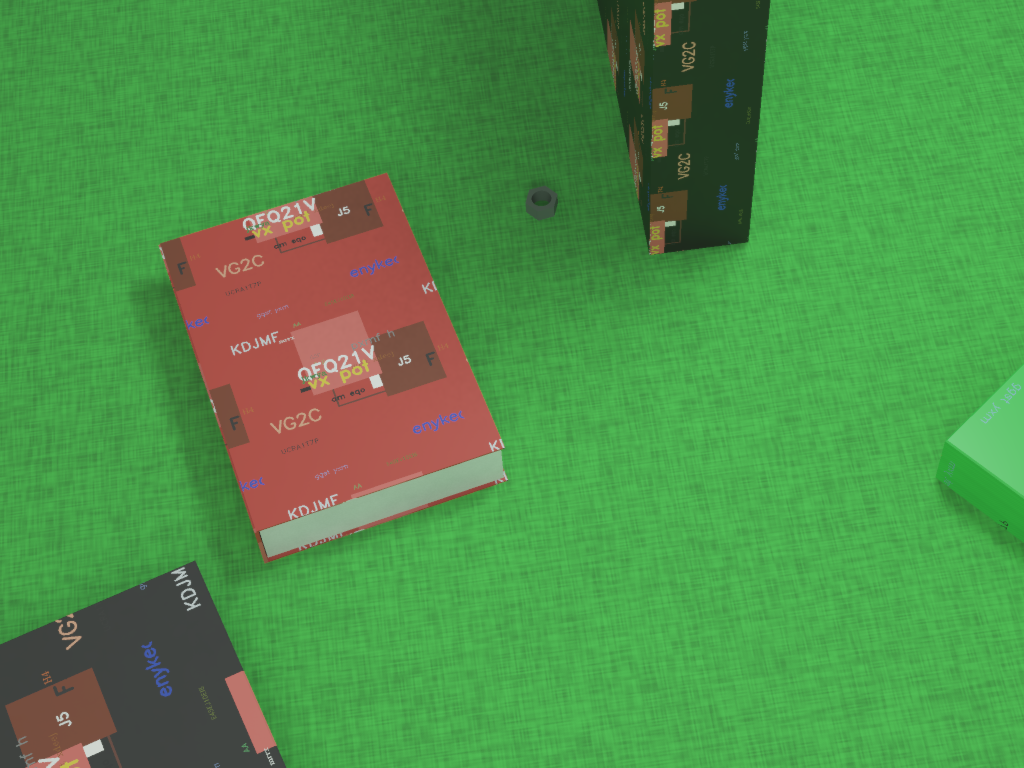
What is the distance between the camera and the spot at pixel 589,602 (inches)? 37.0 inches
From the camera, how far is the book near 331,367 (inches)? 38.7 inches
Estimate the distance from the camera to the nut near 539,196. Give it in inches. 42.3 inches
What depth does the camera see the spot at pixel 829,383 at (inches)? 39.4 inches
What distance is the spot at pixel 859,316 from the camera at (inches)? 40.3 inches
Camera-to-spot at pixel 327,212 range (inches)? 40.8 inches
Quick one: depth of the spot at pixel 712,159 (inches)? 39.0 inches
